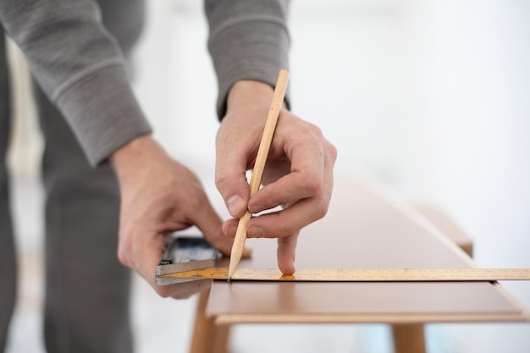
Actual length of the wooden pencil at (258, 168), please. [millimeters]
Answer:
About 170 mm
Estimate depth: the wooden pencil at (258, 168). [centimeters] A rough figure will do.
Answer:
About 69 cm
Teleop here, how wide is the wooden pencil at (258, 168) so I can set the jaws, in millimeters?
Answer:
About 7 mm
